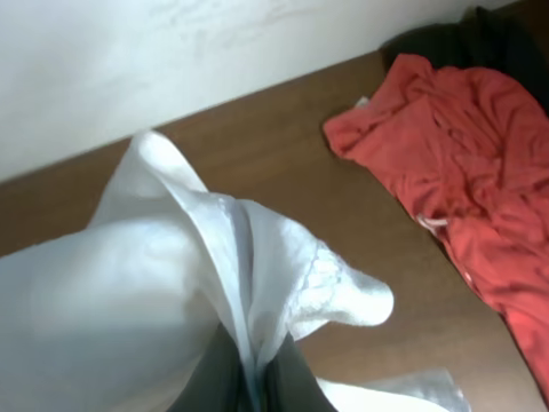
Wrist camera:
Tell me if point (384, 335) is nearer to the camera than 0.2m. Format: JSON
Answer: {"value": false}
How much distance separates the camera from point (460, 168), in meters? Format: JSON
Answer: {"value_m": 0.526}
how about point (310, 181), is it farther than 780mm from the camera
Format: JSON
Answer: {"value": false}
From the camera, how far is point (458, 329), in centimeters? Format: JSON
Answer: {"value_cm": 47.5}
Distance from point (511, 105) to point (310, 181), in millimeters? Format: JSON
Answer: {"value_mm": 290}
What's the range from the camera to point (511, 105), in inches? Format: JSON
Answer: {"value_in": 20.6}
